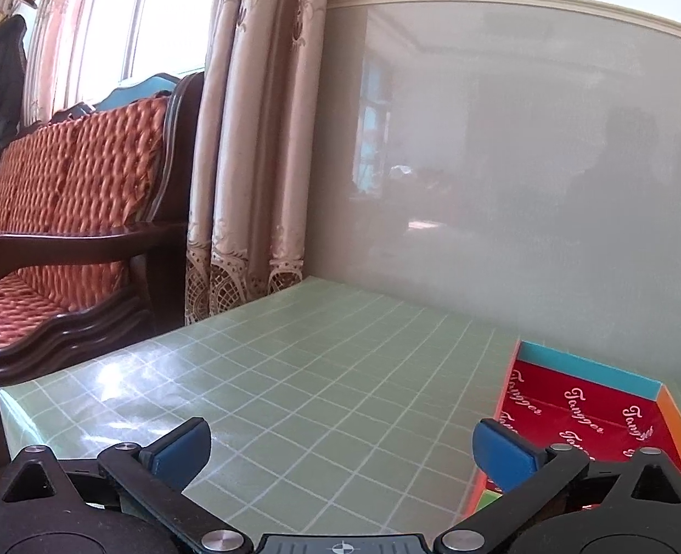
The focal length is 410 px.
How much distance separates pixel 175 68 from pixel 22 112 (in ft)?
3.561

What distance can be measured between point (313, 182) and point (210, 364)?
46.3cm

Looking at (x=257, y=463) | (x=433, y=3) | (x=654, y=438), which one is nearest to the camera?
(x=257, y=463)

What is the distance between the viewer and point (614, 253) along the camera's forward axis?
50.8cm

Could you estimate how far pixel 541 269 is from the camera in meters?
0.570

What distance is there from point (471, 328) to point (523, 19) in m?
0.506

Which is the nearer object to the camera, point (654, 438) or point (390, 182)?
point (654, 438)

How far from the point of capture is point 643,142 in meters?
0.460

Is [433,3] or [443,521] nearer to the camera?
[443,521]

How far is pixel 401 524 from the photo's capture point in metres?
0.209

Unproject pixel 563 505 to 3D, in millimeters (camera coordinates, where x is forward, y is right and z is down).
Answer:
(71, 50, 49)

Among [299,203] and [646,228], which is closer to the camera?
[646,228]

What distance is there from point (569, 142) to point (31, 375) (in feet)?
3.007

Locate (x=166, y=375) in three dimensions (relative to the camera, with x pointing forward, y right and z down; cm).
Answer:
(33.5, -15.6, 8.5)

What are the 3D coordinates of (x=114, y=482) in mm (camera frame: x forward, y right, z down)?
(72, -50, 43)

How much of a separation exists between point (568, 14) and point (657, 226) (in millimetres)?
358

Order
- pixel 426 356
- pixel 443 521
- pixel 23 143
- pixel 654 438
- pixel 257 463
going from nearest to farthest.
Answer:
pixel 443 521 < pixel 257 463 < pixel 654 438 < pixel 426 356 < pixel 23 143

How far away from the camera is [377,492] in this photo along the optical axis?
0.234m

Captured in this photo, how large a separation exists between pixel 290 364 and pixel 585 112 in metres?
0.547

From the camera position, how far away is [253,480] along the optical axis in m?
0.231

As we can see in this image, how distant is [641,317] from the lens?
0.494 meters

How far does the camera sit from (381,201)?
0.688 m

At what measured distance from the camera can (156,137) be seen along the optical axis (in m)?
0.741
